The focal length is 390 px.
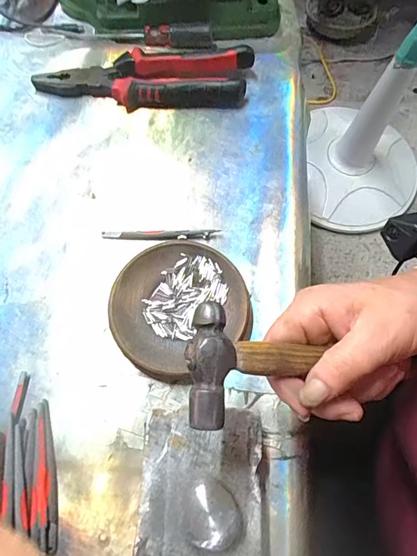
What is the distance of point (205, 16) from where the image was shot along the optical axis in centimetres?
42.4

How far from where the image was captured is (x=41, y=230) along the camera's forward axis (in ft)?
1.183

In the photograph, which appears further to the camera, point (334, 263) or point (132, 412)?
point (334, 263)

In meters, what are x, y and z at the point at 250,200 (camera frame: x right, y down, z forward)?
(0.041, -0.074, 0.373)

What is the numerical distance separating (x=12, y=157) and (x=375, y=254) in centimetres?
82.6

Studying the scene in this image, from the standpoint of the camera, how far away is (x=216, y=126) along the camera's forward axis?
0.403 metres

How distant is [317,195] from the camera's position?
94.5 cm

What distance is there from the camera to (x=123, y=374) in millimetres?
313

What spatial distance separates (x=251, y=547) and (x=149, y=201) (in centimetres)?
28.5

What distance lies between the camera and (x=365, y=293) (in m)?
0.229

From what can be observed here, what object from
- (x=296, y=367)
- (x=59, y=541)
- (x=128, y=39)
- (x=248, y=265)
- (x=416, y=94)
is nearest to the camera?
(x=296, y=367)

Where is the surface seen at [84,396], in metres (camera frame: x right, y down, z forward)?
(-0.098, 0.094, 0.307)

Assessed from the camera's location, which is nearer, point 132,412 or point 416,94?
point 132,412

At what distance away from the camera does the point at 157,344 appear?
0.317m

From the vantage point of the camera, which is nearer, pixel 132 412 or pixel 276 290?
pixel 132 412

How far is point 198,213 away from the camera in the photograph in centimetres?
36.7

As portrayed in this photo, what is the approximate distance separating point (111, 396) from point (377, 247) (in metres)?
0.822

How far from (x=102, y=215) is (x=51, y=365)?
141 mm

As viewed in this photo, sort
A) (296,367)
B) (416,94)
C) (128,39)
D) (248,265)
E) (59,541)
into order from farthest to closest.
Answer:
1. (416,94)
2. (128,39)
3. (248,265)
4. (59,541)
5. (296,367)

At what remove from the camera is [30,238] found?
0.358m

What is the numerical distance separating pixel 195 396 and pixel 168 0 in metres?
0.420

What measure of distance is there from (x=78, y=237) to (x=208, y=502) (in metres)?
0.244

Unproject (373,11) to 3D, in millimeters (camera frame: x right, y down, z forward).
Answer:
(509, -821, 1198)
